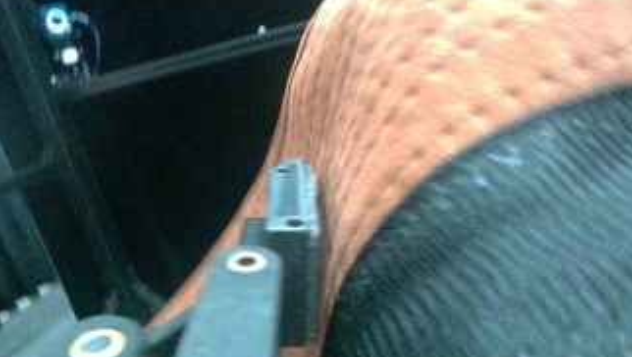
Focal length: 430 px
* **depth at the orange-brown dotted fabric located at [479, 75] (mm):** 74
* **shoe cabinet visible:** No.
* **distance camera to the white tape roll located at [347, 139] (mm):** Not found.
* **pixel [158, 4] camera range (mm):** 1188
